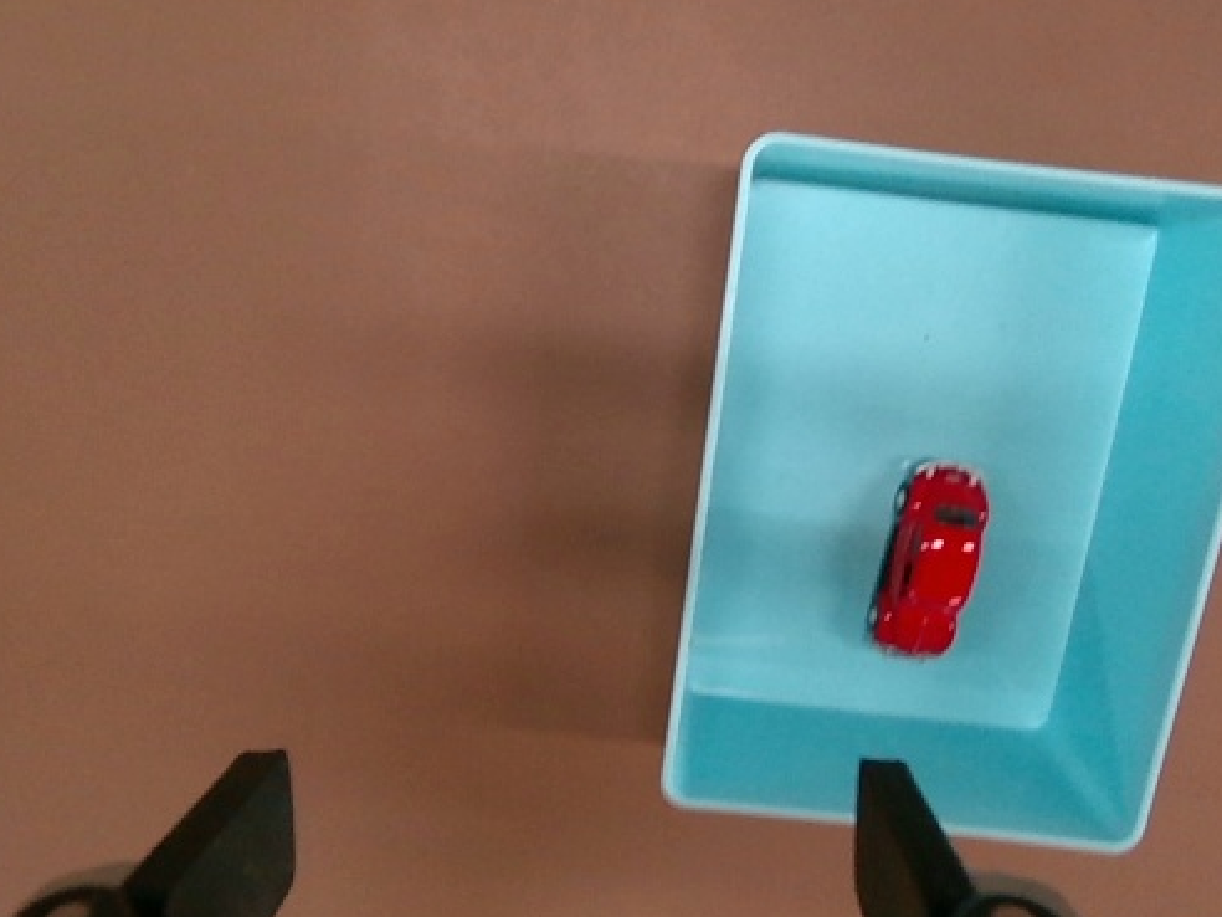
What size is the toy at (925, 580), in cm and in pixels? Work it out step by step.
Physical size ≈ 10.5 cm
Edges: (908, 652), (953, 466)
Size in pixels = √((953 - 908)² + (652 - 466)²) = 191 px
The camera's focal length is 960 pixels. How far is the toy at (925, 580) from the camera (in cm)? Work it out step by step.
Distance from the camera = focal length × physical size / size in pixels = 960 × 10.5 / 191 = 52.8 cm
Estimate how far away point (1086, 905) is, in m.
0.594
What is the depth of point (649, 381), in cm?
52.8
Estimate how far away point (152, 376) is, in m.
0.531
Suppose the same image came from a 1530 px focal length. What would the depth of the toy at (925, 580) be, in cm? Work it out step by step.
Distance from the camera = focal length × physical size / size in pixels = 1530 × 10.5 / 191 = 84.1 cm
